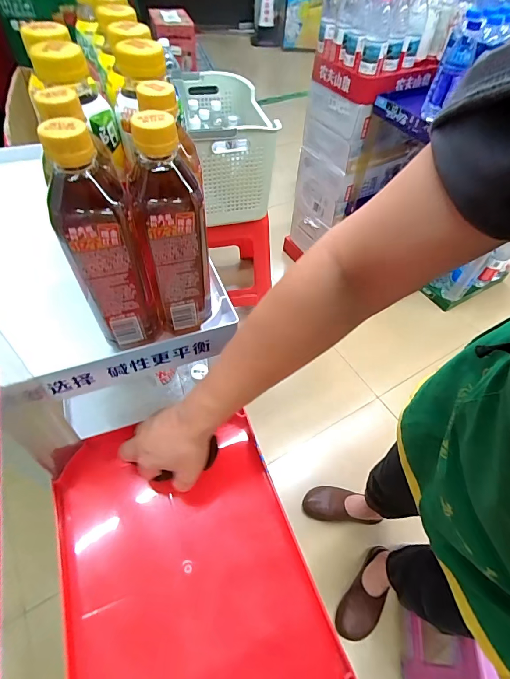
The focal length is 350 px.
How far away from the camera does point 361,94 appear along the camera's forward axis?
3.409 feet

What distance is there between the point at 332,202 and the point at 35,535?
145.2 cm

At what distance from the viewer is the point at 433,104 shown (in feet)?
3.052

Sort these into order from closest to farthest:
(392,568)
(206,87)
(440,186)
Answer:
(440,186) < (392,568) < (206,87)

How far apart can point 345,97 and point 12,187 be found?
0.973 m

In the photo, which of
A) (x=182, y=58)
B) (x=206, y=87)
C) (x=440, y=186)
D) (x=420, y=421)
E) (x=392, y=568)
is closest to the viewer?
(x=440, y=186)

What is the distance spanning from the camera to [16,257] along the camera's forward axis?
68.1 cm

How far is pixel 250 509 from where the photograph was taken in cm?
41.3

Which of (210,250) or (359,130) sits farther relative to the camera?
(210,250)

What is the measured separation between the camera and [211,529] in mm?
399

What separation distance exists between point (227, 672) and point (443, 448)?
33.6 cm

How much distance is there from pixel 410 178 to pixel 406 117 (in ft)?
3.237

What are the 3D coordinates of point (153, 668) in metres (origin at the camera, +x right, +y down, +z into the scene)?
(-0.097, 0.314, 0.334)

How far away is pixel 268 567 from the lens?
0.379 m

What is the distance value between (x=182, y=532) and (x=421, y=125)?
1.113 m

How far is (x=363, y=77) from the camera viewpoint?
100.3cm

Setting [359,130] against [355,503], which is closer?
[355,503]

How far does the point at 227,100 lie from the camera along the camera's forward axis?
113.6 centimetres

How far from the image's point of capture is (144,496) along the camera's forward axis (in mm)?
407

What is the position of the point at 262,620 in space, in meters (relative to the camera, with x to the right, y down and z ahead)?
(0.008, 0.287, 0.358)

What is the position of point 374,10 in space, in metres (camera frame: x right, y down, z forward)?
(0.318, -0.879, 0.934)

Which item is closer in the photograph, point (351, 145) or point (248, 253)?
point (351, 145)

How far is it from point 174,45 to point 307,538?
105.04 inches
